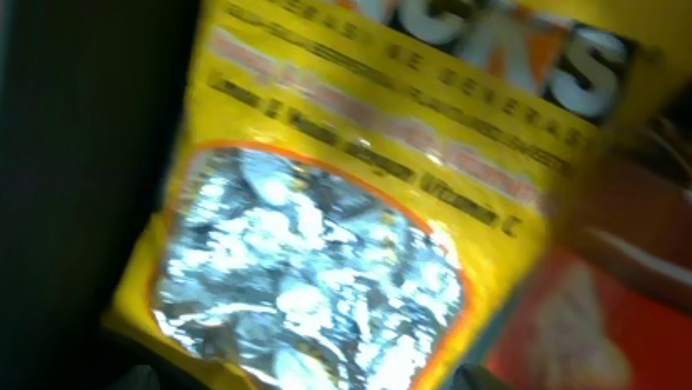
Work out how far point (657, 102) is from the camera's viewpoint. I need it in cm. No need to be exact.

Looks like 12 cm.

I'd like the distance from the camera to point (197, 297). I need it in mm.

Around 151 mm.

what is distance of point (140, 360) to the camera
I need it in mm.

The depth is 174 mm.

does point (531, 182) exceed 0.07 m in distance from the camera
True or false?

True

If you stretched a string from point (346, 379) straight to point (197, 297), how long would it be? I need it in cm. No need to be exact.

roughly 5 cm

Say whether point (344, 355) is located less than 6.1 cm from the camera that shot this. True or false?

False

